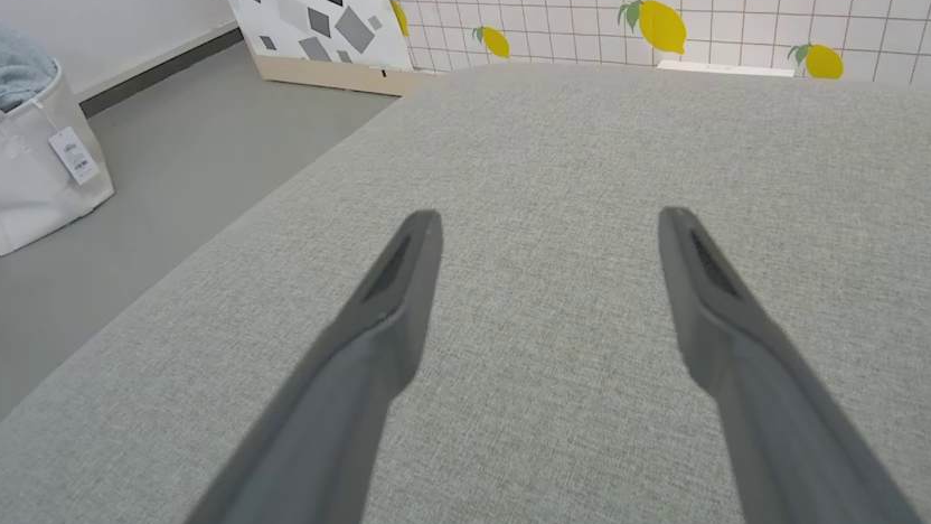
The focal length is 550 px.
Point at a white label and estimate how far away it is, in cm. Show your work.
Position in the image: (69, 149)
Endpoints: (58, 132), (90, 179)
Apparent size = √((90 - 58)² + (179 - 132)²) = 57 px
Physical size ≈ 10.8 cm
Depth = focal length · physical size / apparent size = 550 · 10.8 / 57 = 104.2 cm
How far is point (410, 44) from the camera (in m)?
1.232
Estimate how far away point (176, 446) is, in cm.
23.4
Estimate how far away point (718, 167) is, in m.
0.314
